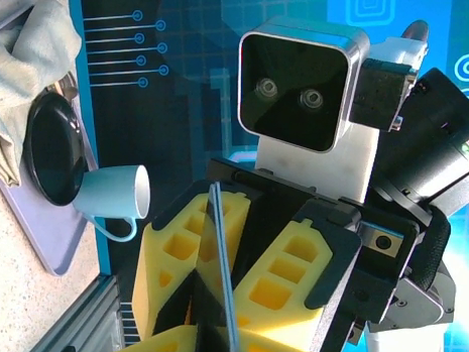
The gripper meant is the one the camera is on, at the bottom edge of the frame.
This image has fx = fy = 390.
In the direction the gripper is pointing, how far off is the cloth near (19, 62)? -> About 13.7 inches
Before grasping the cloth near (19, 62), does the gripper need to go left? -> Yes
